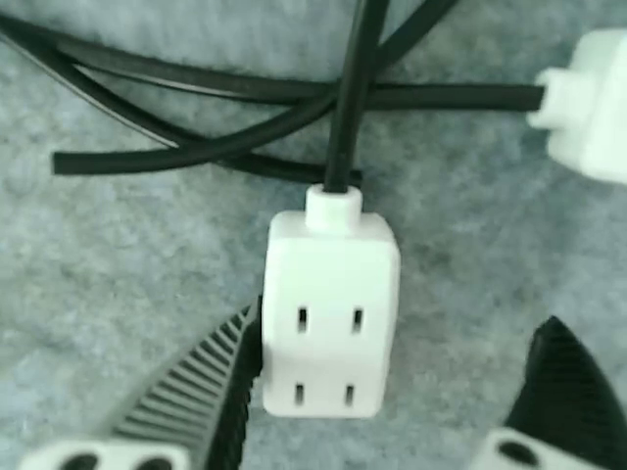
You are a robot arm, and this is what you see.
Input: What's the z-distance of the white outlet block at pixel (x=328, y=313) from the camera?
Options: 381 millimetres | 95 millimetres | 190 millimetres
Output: 95 millimetres
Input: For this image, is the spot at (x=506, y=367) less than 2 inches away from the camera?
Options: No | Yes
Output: No
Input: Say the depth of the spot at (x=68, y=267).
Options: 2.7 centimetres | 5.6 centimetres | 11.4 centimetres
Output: 11.4 centimetres
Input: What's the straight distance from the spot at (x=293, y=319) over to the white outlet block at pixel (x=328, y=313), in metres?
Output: 0.008 metres
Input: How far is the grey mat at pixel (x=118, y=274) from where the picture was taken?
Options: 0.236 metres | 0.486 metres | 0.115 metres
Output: 0.115 metres
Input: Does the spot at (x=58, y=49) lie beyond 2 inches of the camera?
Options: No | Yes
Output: Yes
